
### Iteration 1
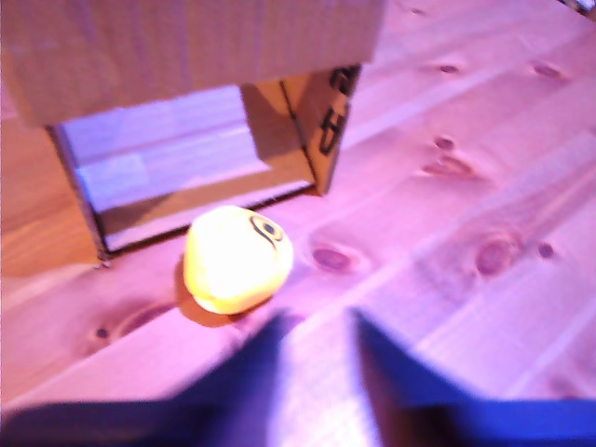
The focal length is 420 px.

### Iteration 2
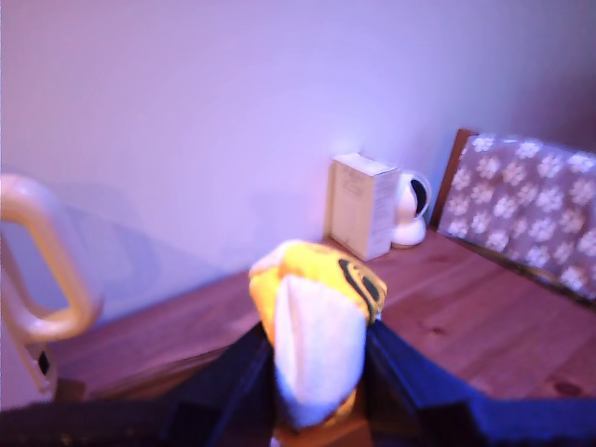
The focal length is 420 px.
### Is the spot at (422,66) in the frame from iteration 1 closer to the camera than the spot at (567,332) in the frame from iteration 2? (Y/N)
Y.

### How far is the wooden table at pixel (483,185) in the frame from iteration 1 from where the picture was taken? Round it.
0.32 meters.

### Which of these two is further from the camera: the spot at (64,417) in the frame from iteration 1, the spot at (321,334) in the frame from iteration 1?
The spot at (321,334) in the frame from iteration 1.

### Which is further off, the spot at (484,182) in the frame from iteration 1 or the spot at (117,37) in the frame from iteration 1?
The spot at (484,182) in the frame from iteration 1.

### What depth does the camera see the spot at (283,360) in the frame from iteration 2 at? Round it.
0.10 meters.

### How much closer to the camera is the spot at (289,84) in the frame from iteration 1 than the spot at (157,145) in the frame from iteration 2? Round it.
0.18 meters.

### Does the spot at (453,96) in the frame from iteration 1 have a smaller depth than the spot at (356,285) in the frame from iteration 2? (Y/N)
N.

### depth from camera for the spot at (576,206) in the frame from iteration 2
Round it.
0.58 meters.

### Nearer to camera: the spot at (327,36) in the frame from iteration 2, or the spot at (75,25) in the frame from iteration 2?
The spot at (75,25) in the frame from iteration 2.

